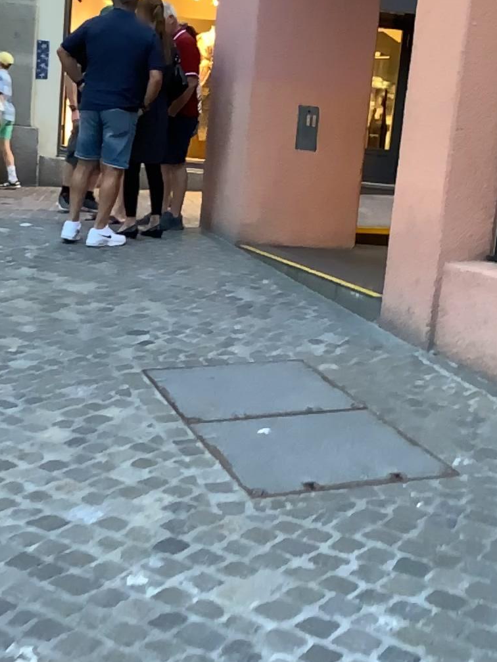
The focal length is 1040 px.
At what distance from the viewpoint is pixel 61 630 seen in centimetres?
229

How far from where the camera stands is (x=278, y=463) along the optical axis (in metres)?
3.36

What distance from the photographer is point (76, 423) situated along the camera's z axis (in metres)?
3.67

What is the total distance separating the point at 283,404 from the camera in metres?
3.96

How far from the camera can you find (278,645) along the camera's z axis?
7.44ft

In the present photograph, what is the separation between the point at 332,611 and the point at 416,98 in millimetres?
2977

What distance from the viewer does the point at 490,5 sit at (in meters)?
4.59

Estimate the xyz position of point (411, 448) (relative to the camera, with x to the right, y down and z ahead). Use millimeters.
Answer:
(563, 406, 3566)

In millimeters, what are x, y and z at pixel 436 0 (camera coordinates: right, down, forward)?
(837, -1473, 4623)

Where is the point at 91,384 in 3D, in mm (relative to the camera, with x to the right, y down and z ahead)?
(-613, 210, 4117)

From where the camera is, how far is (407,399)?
13.4 ft

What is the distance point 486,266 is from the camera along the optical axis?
4.47m

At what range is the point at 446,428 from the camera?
3.77 m
